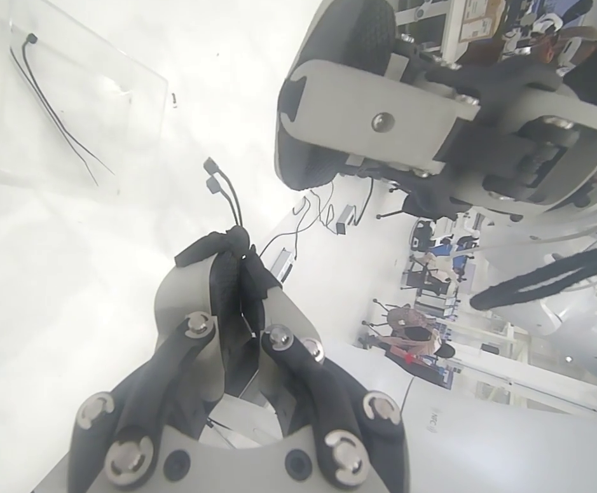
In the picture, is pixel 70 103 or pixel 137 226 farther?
pixel 137 226

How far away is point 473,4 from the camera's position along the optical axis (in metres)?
1.94

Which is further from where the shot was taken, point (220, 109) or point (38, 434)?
point (220, 109)

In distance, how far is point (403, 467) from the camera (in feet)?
0.23

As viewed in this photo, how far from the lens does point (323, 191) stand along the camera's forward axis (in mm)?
2229

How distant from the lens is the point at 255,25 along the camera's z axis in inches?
13.19

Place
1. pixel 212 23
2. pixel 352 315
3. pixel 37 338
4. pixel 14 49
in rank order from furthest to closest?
pixel 352 315
pixel 212 23
pixel 37 338
pixel 14 49

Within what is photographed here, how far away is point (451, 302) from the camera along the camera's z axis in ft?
19.78

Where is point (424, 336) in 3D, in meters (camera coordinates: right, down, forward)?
(1.566, 1.201, 4.004)

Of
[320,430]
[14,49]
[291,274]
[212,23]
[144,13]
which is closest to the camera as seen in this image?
[320,430]

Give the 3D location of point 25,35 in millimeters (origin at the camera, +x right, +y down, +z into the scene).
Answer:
(-167, -129, 152)

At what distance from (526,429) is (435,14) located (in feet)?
7.28

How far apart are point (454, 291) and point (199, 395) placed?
258.45 inches

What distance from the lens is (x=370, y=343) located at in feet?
14.54

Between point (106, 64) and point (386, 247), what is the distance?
456.5cm

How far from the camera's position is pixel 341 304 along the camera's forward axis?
3.21 m

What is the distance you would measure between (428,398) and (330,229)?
2.04 meters

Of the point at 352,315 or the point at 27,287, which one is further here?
the point at 352,315

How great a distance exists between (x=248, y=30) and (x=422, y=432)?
564mm

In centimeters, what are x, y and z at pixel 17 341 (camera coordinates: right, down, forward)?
(-20.0, 6.7, 16.3)

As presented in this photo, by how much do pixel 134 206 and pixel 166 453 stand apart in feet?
0.74

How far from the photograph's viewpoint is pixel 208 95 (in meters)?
0.29

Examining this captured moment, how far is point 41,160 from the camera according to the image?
0.17 metres
